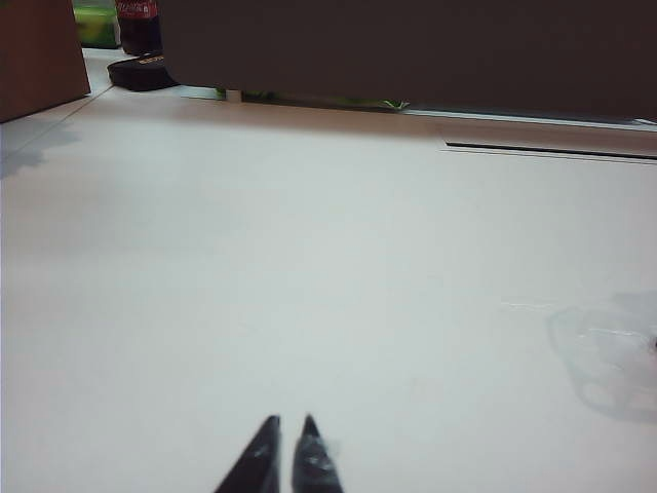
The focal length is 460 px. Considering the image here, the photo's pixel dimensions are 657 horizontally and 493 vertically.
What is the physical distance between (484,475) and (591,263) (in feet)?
0.852

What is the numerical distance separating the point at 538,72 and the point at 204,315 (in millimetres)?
649

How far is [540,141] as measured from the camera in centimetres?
70.5

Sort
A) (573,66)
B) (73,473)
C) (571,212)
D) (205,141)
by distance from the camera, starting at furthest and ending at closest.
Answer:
(573,66) → (205,141) → (571,212) → (73,473)

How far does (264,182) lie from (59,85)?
1.186ft

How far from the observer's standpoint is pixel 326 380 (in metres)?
0.289

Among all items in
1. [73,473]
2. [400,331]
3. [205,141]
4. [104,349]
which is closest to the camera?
[73,473]

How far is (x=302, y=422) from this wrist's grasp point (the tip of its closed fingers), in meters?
0.178

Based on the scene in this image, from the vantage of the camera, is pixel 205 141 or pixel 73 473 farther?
pixel 205 141

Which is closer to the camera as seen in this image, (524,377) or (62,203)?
(524,377)

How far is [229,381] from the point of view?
28.3 cm

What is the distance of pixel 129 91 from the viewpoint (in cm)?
75.7

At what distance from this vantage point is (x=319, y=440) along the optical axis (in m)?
0.254

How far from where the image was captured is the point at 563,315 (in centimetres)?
35.9

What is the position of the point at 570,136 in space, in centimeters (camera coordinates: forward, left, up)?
(73.6, -36.6, 17.5)

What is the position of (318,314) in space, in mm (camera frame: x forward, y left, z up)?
(339, 13, -49)

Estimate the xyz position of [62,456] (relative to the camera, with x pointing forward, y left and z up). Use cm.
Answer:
(23.5, 13.8, -10.5)

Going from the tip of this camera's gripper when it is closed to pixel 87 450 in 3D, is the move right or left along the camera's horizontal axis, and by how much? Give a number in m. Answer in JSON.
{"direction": "left", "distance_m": 0.118}

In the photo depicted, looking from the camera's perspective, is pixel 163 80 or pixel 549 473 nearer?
pixel 549 473

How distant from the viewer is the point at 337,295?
360 mm

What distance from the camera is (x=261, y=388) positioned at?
0.918 ft

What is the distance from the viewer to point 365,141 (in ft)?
2.131

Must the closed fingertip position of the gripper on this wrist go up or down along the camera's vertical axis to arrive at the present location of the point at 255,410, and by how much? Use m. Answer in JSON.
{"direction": "down", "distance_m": 0.055}

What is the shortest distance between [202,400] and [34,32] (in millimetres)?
560

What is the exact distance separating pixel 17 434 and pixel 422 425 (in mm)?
216

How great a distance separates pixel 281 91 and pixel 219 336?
20.74 inches

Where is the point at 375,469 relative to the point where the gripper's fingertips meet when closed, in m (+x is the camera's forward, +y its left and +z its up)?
(0.147, -0.029, -0.077)
